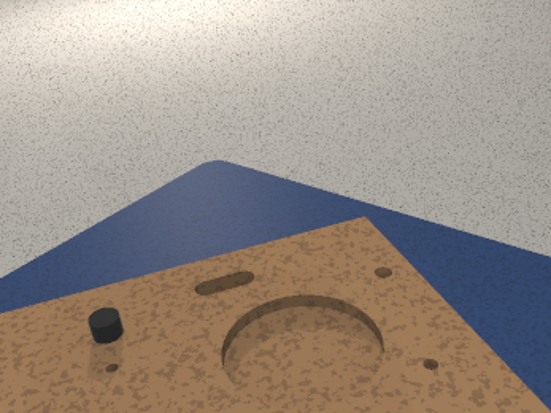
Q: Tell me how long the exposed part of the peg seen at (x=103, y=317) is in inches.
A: 0.3
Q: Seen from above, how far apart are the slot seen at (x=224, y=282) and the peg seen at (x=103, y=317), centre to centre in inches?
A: 1.8
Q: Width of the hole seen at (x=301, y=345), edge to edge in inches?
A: 2.0
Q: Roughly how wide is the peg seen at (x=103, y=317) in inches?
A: 0.4
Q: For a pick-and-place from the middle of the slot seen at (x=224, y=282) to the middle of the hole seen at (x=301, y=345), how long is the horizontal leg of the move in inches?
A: 1.8
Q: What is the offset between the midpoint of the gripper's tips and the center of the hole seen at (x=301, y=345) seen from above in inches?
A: 3.2
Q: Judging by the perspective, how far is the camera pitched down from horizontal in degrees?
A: 30
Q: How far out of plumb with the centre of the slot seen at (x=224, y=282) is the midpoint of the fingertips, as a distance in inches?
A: 4.5
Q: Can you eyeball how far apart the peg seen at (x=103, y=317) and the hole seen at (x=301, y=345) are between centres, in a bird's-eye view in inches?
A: 2.6
